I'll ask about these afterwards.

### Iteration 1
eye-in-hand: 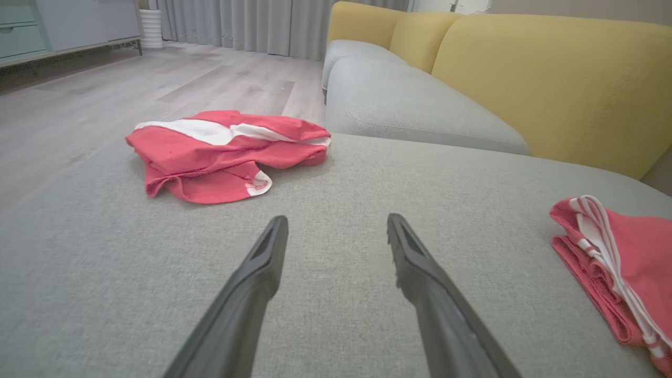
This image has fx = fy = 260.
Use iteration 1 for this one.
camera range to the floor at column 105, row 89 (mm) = 1533
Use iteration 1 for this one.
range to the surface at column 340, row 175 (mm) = 324

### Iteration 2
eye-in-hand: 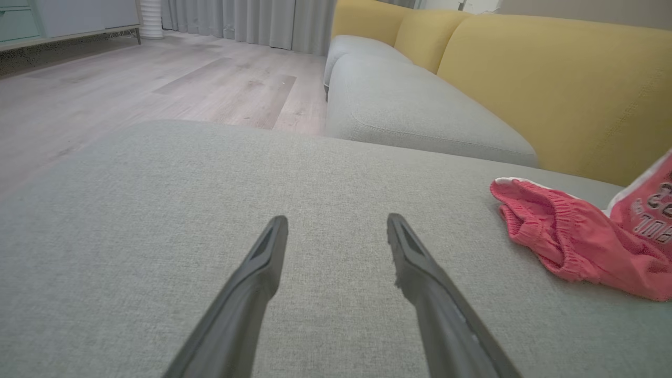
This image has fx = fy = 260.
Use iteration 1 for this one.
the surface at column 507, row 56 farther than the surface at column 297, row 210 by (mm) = 665
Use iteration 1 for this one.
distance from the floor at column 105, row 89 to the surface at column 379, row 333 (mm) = 2147

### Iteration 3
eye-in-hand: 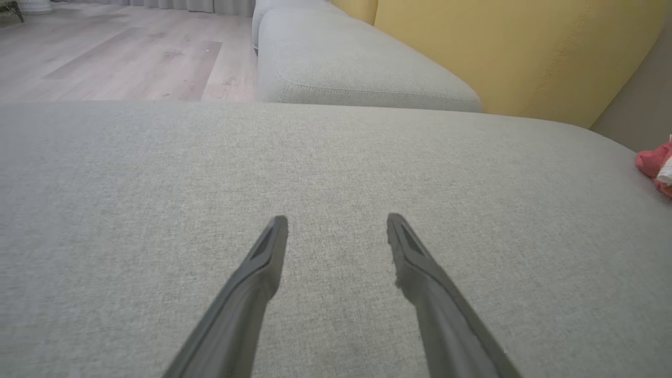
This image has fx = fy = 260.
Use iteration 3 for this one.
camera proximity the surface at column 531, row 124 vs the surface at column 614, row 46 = surface at column 531, row 124
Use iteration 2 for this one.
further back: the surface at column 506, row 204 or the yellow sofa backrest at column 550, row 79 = yellow sofa backrest at column 550, row 79
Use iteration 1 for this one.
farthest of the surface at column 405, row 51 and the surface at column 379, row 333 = surface at column 405, row 51
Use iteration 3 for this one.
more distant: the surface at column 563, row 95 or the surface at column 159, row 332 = surface at column 563, row 95
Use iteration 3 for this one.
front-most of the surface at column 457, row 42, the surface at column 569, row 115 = surface at column 569, row 115
